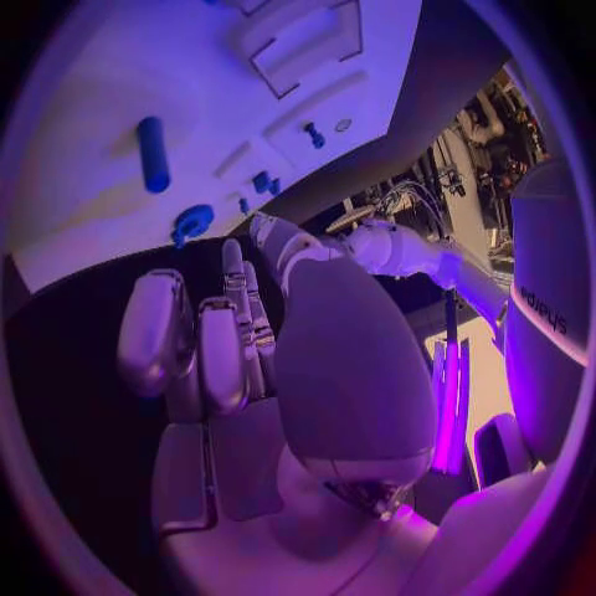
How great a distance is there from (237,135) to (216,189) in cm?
7.9

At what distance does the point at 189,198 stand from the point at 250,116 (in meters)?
0.113

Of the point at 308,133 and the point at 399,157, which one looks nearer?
the point at 308,133

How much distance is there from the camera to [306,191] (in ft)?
1.214

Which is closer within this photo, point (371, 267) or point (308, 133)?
point (308, 133)

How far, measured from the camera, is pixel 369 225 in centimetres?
38.4

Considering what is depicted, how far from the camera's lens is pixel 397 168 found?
44.4cm

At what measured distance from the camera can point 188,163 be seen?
0.395 feet

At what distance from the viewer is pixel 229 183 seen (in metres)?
0.189

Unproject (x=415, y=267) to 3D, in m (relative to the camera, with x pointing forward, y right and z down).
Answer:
(0.389, 0.334, -0.064)

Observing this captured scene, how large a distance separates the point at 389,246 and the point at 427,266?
15.1cm

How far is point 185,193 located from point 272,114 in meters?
0.119

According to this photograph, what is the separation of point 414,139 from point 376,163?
0.363 feet

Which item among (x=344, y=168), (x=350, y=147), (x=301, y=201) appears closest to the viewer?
(x=350, y=147)

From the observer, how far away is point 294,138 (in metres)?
0.159

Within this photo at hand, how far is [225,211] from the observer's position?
26.0 centimetres

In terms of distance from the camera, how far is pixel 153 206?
0.136m

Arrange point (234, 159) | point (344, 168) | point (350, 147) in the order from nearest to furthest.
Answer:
point (234, 159) < point (350, 147) < point (344, 168)

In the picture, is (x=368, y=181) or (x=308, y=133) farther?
(x=368, y=181)

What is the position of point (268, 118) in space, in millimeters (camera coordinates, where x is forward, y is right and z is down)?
(121, -24, -132)

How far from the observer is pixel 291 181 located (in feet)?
0.913

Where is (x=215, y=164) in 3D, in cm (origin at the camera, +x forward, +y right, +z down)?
(14.4, -8.3, -11.2)

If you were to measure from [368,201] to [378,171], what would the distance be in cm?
112.4
